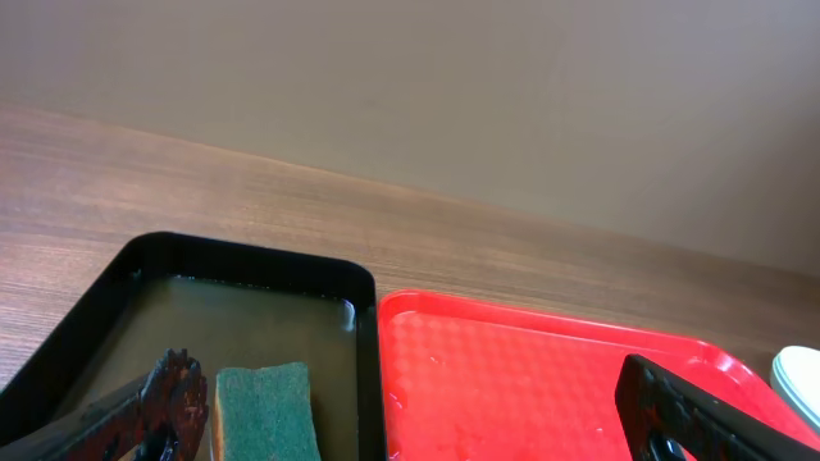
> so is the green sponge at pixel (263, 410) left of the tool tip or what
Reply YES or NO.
YES
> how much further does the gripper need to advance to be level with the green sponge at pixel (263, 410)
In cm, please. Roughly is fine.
9
